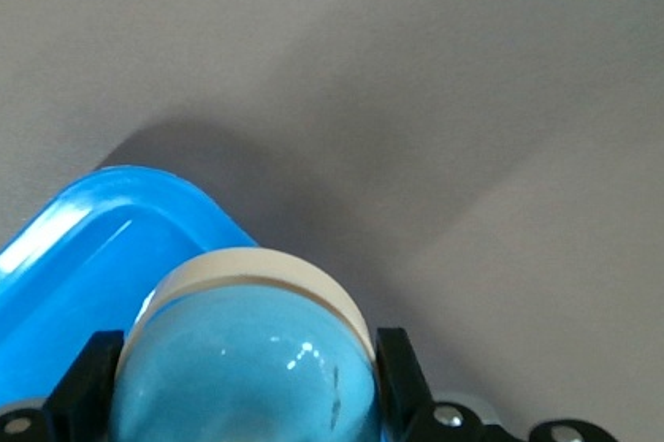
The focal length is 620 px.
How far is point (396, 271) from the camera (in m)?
0.238
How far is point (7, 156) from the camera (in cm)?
23.1
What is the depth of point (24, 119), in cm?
22.8
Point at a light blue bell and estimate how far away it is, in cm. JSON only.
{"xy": [255, 360], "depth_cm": 11.5}
